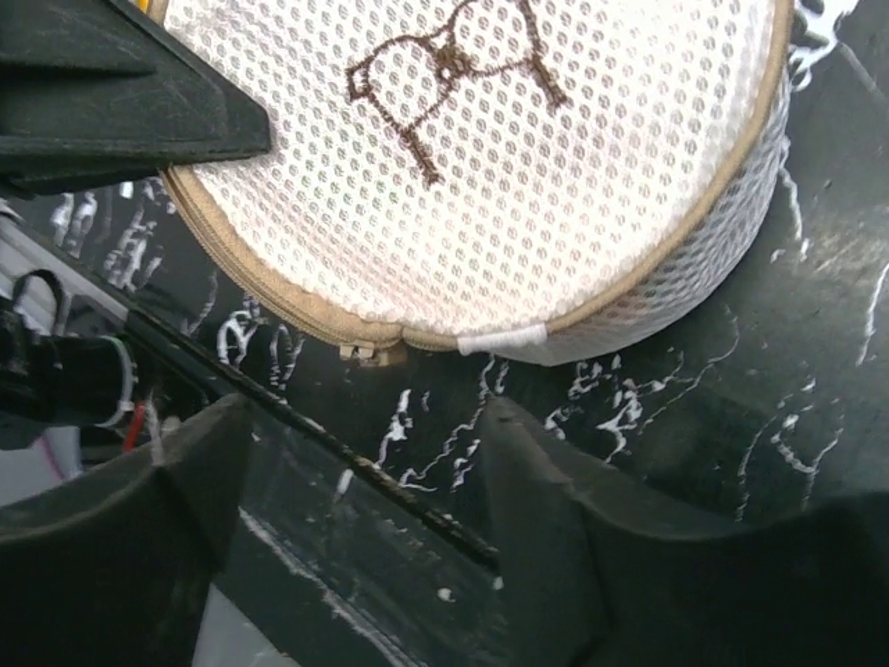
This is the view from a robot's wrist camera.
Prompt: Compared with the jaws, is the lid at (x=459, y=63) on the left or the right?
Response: Right.

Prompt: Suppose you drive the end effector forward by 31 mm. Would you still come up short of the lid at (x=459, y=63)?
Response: Yes.

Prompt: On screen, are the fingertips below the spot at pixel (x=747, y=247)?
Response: Yes.

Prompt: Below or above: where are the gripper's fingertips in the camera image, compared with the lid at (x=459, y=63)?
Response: Below.

